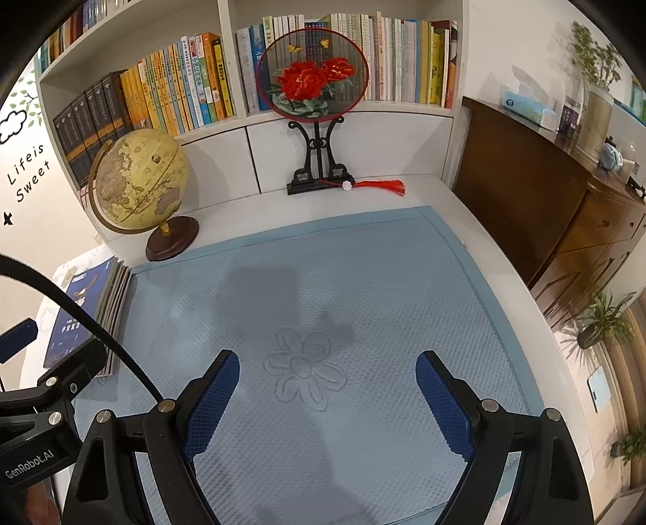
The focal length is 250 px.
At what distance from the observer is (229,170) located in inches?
18.85

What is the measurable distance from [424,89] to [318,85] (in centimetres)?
27.9

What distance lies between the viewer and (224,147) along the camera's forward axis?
17.07 inches

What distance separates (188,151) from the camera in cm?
41.5

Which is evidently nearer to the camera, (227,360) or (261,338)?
(227,360)

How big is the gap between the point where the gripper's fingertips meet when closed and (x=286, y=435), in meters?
0.170

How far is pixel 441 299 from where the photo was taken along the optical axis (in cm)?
32.8

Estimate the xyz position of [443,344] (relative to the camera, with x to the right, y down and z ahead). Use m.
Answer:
(0.149, 0.076, 0.287)

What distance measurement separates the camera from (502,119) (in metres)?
0.327

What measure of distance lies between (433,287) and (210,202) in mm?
511

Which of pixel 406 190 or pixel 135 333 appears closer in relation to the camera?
pixel 135 333

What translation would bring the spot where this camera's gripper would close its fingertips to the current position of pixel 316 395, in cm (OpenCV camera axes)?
(-1.2, 8.7, 13.2)

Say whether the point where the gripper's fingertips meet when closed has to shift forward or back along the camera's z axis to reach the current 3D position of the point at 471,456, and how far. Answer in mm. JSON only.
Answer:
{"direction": "back", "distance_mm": 79}

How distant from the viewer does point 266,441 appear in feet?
0.752

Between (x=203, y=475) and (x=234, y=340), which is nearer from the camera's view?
(x=203, y=475)

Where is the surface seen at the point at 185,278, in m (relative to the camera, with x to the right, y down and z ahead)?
(-0.240, -0.012, 0.378)

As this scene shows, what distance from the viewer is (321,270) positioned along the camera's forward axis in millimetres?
371

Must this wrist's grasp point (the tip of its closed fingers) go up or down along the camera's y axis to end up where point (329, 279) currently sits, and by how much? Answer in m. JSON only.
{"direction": "up", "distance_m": 0.045}

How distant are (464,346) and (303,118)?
0.481 metres

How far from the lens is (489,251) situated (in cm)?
39.4

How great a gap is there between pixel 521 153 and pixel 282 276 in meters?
0.509

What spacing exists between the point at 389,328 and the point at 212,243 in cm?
34.7

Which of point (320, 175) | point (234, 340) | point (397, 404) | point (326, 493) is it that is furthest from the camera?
point (320, 175)

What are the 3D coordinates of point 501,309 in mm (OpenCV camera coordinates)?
(265, 36, 309)

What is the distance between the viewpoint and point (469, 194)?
54.5cm

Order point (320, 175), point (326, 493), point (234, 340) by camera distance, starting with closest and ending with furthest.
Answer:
point (326, 493), point (234, 340), point (320, 175)

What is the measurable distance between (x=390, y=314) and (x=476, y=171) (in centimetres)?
46.5
